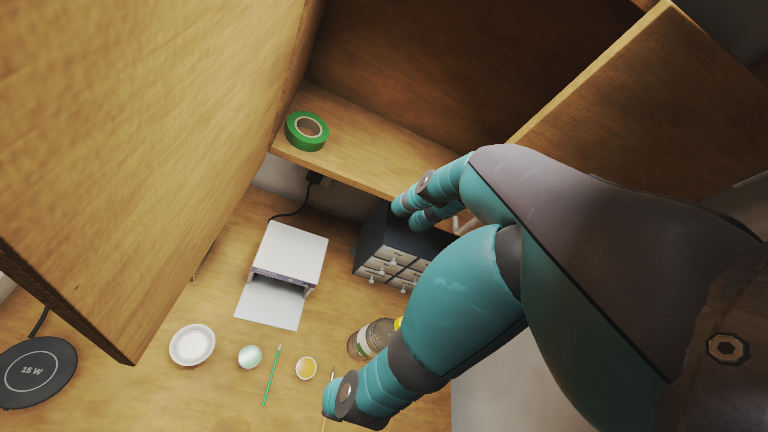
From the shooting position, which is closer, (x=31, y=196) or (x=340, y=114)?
(x=31, y=196)

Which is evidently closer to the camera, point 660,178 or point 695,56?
point 695,56

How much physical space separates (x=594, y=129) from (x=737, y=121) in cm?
13.0

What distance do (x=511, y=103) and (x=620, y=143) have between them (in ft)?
0.709

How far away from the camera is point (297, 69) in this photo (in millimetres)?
400

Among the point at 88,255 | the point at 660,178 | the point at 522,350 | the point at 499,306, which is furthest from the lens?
the point at 522,350

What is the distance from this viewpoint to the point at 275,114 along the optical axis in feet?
1.196

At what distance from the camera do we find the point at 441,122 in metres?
0.578

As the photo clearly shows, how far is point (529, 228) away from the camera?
0.074 m

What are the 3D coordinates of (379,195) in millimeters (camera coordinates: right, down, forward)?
(-7, -32, 496)

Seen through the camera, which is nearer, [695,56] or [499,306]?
[499,306]

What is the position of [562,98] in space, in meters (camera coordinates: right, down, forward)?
(0.181, -0.119, 0.320)

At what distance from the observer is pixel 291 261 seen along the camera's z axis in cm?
63.0

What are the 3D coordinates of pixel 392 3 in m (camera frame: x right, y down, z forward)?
(0.012, -0.291, 0.433)

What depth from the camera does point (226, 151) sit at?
24.6 centimetres

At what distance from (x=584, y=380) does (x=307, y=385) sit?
0.675 m

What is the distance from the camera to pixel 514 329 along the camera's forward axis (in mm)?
81

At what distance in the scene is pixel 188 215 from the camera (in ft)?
0.744

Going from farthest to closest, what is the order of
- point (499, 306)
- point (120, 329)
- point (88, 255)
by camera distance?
1. point (120, 329)
2. point (88, 255)
3. point (499, 306)

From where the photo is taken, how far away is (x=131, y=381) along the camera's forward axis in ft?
1.694

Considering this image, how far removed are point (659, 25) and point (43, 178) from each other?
1.286 feet

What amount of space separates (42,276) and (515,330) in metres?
0.153

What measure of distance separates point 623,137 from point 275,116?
392mm
